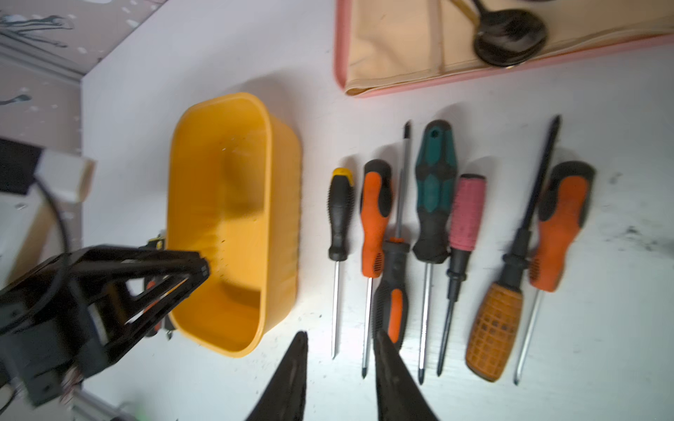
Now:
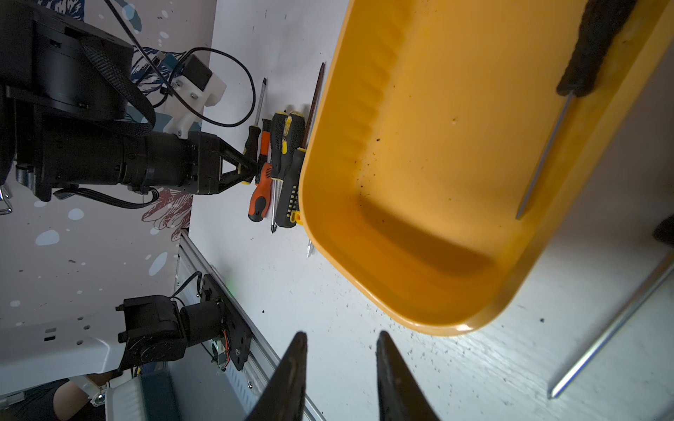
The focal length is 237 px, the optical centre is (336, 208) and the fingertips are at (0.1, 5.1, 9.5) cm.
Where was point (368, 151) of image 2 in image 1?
[219, 250]
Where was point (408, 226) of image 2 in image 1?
[253, 291]
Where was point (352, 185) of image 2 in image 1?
[215, 276]
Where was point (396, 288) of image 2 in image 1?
[238, 336]
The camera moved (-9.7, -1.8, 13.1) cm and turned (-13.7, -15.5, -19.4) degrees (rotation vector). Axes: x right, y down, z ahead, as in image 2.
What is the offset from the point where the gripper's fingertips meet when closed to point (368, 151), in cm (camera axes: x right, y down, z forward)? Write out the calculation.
Match in image 1: (219, 250)
Lens distortion: small
With the camera's turn undone = (219, 250) rotated by (13.7, 15.5, 19.4) degrees = (292, 165)
Parallax in x = 292 - 368 = -76 px
Pixels from centre = 292 - 336 = -44 px
Depth = (focal length * move right - pixels from centre * move ahead) / parallax = (237 * (-9.7) - (-44) * 13.1) / (-76) = (-2298.9 - (-576.4)) / (-76) = -1722.5 / (-76) = 22.7 cm
Right of the camera ~ 3.1 cm
Down from the camera ~ -5.1 cm
Offset = (right, down, depth) - fingertips = (3.1, -5.1, 22.7) - (0.1, 5.1, 9.5) = (3.0, -10.2, 13.2) cm
Would the fingertips close on that exact spot? no
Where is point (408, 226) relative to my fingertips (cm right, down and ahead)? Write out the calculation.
Match in image 1: (253, 291)
Lens distortion: small
With the camera's turn undone = (253, 291) rotated by (13.7, 15.5, 19.4) degrees = (310, 210)
Parallax in x = 310 - 408 = -98 px
Pixels from centre = 310 - 336 = -26 px
Depth = (focal length * move right - pixels from centre * move ahead) / parallax = (237 * (-9.7) - (-26) * 13.1) / (-98) = (-2298.9 - (-340.6)) / (-98) = -1958.3 / (-98) = 20.0 cm
Right of the camera = (x - centre x) * depth / focal length = (408 - 336) * 20.0 / 237 = 6.1 cm
Down from the camera = (y - centre y) * depth / focal length = (226 - 208) * 20.0 / 237 = 1.5 cm
Offset = (right, down, depth) - fingertips = (6.1, 1.5, 20.0) - (0.1, 5.1, 9.5) = (6.0, -3.6, 10.5) cm
Would the fingertips close on that exact spot? no
